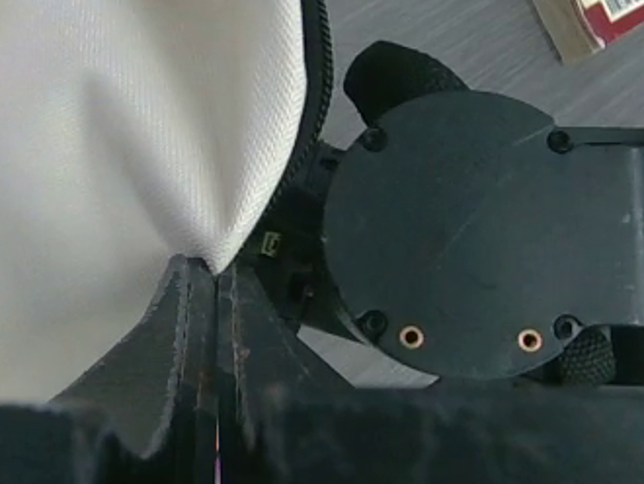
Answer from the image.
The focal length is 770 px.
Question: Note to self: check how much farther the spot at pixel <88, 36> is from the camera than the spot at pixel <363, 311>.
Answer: Roughly 2.8 cm

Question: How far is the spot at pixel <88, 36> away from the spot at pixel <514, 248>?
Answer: Roughly 10.6 cm

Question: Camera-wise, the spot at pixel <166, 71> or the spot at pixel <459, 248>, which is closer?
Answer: The spot at pixel <459, 248>

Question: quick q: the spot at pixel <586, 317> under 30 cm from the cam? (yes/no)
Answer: Yes

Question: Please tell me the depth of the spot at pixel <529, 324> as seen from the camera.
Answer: Roughly 14.5 cm

